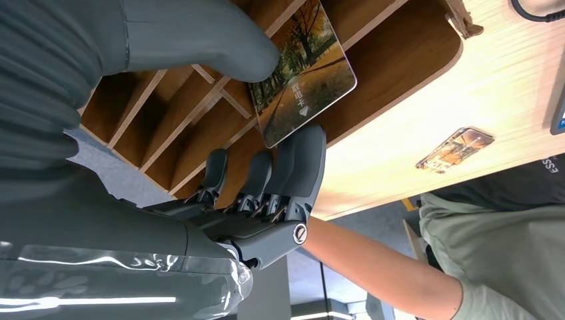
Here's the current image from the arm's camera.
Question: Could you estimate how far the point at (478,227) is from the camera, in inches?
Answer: 15.9 inches

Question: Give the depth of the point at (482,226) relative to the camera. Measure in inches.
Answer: 15.8 inches

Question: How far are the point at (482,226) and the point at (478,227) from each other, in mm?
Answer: 5 millimetres

